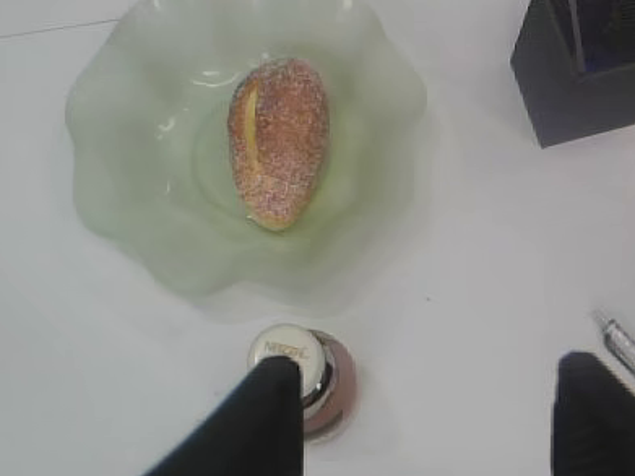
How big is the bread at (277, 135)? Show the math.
True span ≈ 10.7 cm
Edges: (274, 61), (283, 230)
Span in pixels = sqrt((283 - 274)^2 + (230 - 61)^2) = 169 px
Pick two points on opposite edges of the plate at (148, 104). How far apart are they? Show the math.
True span ≈ 21.0 cm
Edges: (74, 145), (420, 116)
Span in pixels = sqrt((420 - 74)^2 + (145 - 116)^2) = 347 px
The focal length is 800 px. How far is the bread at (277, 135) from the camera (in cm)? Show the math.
Distance = focal length * true span / span in pixels = 800 * 10.7 / 169 = 50.7 cm
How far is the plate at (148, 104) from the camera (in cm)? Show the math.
Distance = focal length * true span / span in pixels = 800 * 21.0 / 347 = 48.4 cm
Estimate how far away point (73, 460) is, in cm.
47.9
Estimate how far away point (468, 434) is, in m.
0.492
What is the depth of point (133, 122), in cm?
52.0
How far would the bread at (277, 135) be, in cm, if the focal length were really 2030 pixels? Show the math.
Distance = focal length * true span / span in pixels = 2030 * 10.7 / 169 = 128.5 cm
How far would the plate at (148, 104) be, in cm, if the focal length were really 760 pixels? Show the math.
Distance = focal length * true span / span in pixels = 760 * 21.0 / 347 = 46.0 cm
